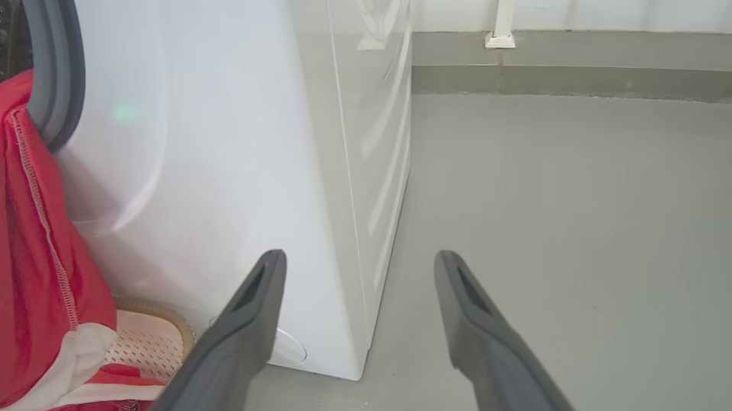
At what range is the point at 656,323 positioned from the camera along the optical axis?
16.60 inches

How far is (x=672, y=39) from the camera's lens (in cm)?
84.1

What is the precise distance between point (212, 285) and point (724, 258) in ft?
2.004

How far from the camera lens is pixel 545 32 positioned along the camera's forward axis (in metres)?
0.916

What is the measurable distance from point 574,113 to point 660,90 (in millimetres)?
186

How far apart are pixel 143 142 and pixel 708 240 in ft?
2.174

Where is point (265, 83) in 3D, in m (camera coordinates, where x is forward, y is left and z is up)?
(0.170, 0.046, 0.057)

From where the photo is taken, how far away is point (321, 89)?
19.7 cm

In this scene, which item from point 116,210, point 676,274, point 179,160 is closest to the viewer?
point 179,160

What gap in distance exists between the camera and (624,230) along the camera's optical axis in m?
0.531

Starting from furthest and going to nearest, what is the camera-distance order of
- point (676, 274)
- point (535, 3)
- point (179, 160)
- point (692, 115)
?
point (535, 3) > point (692, 115) > point (676, 274) > point (179, 160)

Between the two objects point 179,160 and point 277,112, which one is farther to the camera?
point 179,160

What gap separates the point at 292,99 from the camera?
174 millimetres

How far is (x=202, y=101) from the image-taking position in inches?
7.26

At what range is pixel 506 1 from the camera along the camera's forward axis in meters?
0.794

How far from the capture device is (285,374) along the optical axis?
0.412 metres

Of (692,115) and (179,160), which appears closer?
(179,160)

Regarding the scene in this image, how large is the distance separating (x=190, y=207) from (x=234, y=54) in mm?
123

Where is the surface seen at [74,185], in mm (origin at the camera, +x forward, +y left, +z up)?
(280, 231, 16)

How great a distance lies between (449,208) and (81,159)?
0.474 meters

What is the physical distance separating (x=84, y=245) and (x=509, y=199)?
554mm

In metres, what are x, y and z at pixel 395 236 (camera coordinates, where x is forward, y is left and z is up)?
(0.555, -0.044, -0.046)

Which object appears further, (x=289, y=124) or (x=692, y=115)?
(x=692, y=115)
